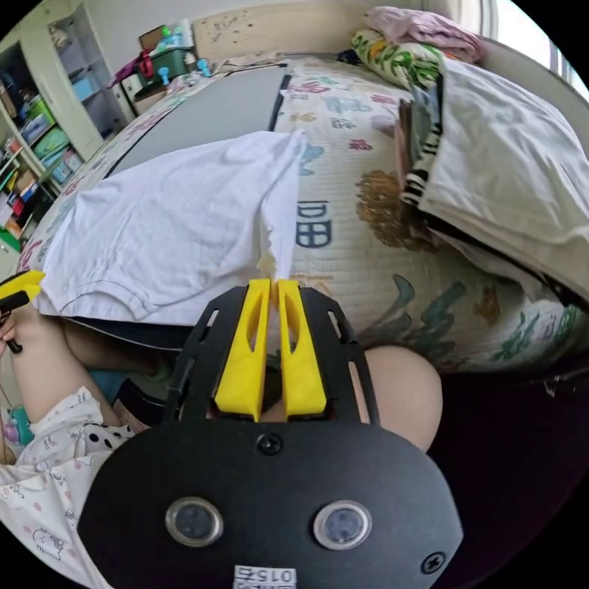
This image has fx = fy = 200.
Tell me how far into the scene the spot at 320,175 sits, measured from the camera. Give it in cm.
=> 39.7 centimeters.
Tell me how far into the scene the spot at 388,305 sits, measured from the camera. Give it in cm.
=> 30.0 centimeters.
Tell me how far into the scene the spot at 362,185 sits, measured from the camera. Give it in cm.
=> 37.8 centimeters.
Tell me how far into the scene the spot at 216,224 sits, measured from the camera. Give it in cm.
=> 33.0 centimeters.
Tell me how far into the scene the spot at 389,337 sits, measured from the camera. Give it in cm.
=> 31.6 centimeters.
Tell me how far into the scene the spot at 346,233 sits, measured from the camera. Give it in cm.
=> 33.0 centimeters.
